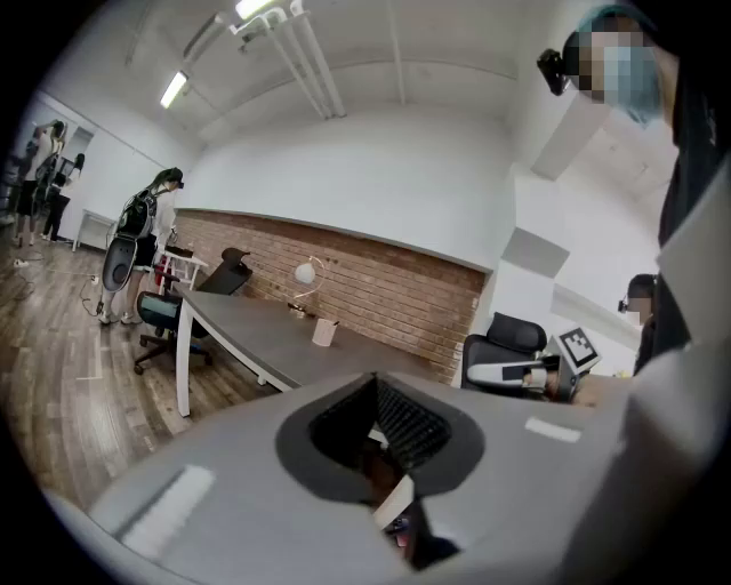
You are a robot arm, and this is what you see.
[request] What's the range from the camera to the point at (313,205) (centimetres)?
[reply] approximately 127.1 centimetres
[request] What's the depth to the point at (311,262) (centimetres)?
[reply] approximately 135.5 centimetres
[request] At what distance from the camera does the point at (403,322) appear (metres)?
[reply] approximately 1.132 metres
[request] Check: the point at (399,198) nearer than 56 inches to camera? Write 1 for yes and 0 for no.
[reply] 1
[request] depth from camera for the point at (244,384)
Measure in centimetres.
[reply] approximately 114.1 centimetres
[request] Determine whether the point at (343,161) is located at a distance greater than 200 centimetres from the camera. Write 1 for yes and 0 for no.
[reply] 0
